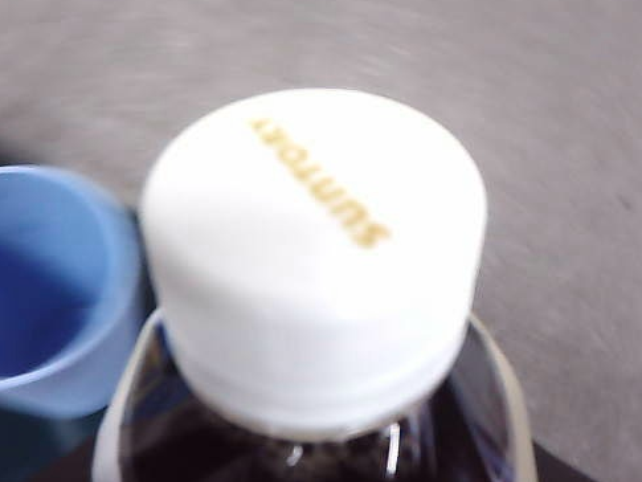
Point column 134, row 134 and point column 620, row 106: which of them is farther from the lens?

The more distant is point column 620, row 106.

Is point column 516, row 187 less than 20 centimetres out from the lens?

Nope.

How long would a straight line from point column 311, row 118 to point column 620, row 106 be (centimetres)?

The distance is about 42.0 centimetres.

